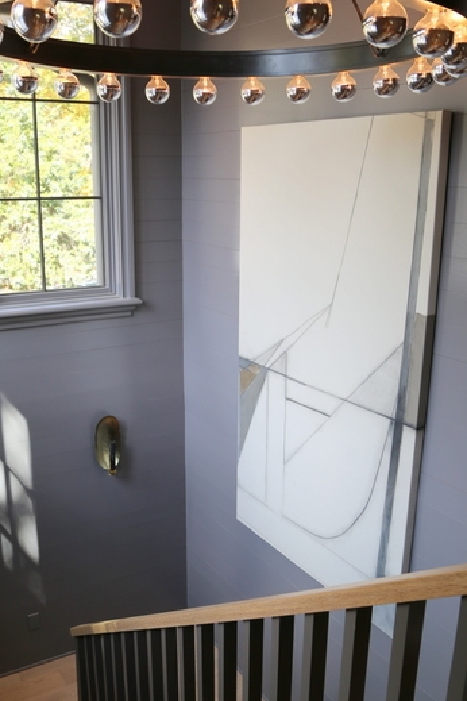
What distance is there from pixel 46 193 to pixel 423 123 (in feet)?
6.90

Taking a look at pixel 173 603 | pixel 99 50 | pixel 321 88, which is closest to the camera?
pixel 99 50

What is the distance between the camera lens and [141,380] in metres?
4.20

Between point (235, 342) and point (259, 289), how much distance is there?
0.43 m

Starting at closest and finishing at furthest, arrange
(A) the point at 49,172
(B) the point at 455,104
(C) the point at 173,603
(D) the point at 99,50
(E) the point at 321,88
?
1. (D) the point at 99,50
2. (B) the point at 455,104
3. (E) the point at 321,88
4. (A) the point at 49,172
5. (C) the point at 173,603

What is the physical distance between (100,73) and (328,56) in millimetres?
589

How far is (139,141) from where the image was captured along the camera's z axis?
12.9ft

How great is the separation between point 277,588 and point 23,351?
1.76 meters

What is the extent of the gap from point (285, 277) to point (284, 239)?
16cm

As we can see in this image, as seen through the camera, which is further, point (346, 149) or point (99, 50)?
point (346, 149)

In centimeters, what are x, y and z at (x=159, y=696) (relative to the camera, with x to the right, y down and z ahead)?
(-23, 108, 228)

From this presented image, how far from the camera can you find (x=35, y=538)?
4040 millimetres

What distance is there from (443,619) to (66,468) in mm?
2259

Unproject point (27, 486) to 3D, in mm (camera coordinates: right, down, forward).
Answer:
(-1110, 736, 3962)

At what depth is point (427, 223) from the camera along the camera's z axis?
2.45m

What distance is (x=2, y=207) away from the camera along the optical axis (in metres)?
3.70

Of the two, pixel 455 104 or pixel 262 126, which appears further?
pixel 262 126

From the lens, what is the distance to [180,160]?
407 centimetres

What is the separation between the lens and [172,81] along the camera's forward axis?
3.90m

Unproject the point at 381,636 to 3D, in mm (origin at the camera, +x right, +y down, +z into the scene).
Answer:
(577, 1117, 2838)

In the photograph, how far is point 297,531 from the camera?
3322 mm

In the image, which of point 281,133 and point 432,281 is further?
point 281,133

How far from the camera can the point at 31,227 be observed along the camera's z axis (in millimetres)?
3828
